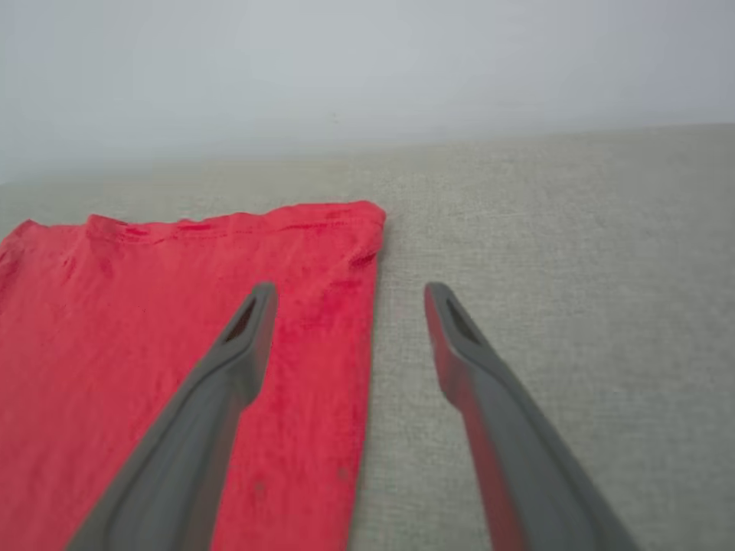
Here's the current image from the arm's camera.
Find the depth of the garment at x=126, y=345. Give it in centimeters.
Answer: I'd say 22.3 centimeters.
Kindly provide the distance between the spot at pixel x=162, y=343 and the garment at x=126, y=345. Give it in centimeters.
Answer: About 2.6 centimeters, straight-line.
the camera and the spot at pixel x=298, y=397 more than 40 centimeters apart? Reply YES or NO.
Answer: NO.
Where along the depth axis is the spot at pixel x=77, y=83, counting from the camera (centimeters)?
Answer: The camera is 44.1 centimeters from the spot at pixel x=77, y=83.
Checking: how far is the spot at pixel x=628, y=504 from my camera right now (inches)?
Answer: 5.9 inches or so.
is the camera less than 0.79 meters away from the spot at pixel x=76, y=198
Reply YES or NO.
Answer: YES.
